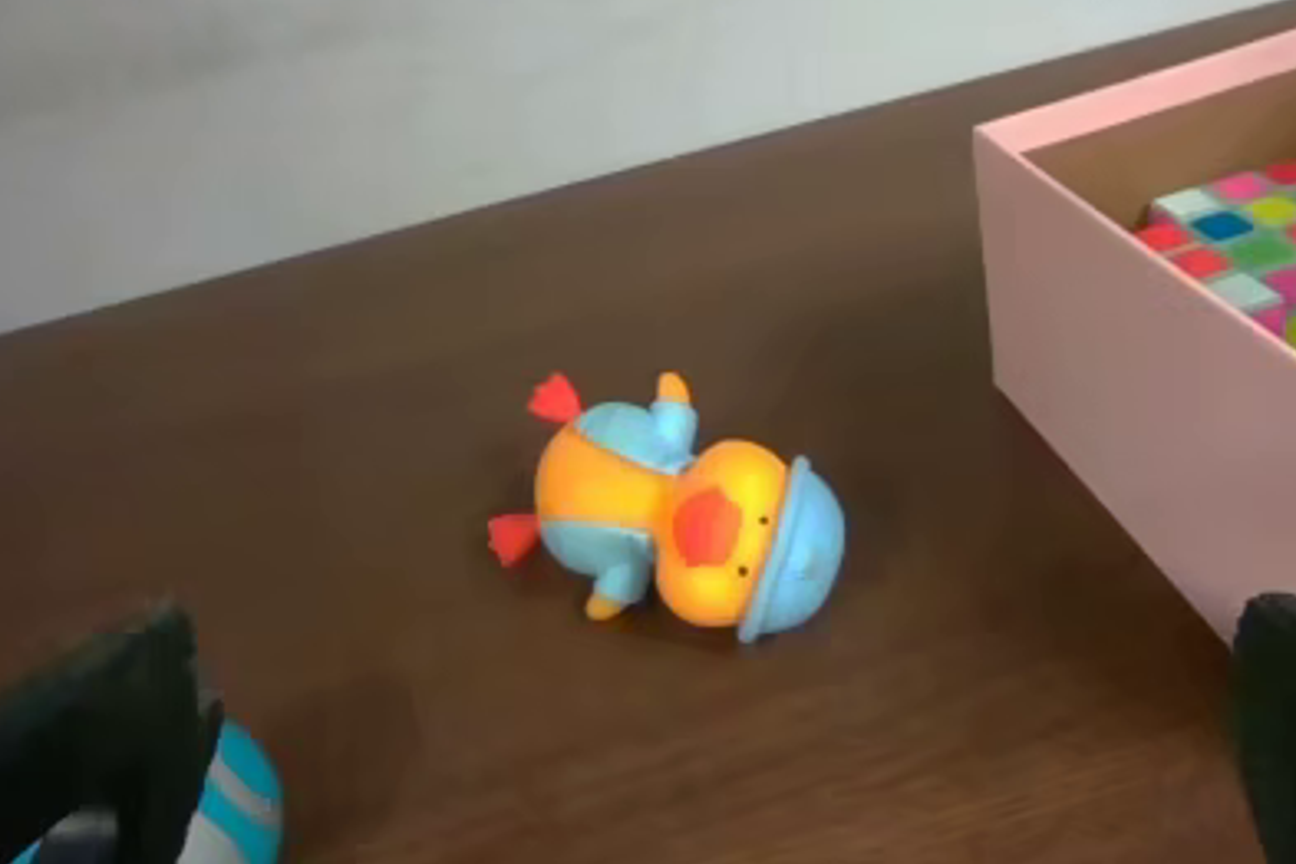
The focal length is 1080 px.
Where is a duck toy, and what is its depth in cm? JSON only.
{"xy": [713, 522], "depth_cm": 29.1}
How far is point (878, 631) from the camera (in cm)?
30.7
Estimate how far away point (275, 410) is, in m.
0.472
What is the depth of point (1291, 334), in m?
0.332
